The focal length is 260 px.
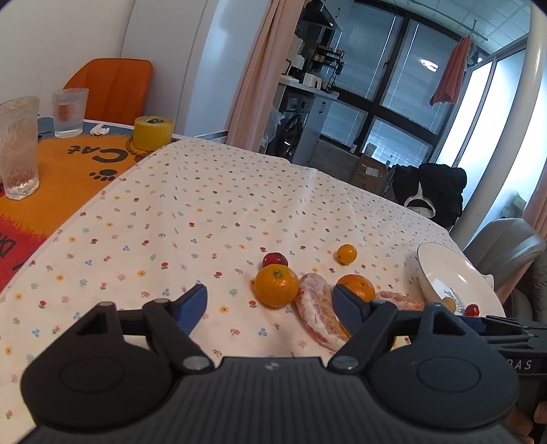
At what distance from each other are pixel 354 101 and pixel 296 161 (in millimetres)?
1014

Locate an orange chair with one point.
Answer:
(109, 91)

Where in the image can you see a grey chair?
(502, 243)

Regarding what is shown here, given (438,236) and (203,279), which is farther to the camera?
(438,236)

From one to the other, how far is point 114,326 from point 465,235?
1538mm

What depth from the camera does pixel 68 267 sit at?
174 mm

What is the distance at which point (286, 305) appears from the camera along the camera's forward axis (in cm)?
23.1

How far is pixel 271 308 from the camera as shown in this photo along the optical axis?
0.732 feet

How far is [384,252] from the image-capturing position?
36.6cm

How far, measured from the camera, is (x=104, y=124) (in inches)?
18.45

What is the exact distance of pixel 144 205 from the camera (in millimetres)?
278

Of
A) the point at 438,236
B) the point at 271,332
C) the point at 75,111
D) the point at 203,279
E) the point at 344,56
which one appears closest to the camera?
the point at 271,332

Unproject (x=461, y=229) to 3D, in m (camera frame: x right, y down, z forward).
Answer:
(1.059, 0.005, 1.135)

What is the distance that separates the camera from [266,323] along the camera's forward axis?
208 millimetres

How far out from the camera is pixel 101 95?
778 mm

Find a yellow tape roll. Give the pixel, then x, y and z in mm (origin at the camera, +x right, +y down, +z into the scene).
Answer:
[151, 132], at (-220, -175, 405)

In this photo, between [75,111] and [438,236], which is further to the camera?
[438,236]

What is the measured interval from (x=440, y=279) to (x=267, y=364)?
402mm

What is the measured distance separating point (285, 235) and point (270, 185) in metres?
0.142

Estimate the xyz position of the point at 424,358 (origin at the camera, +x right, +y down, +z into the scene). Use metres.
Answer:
(0.042, 0.035, 0.053)
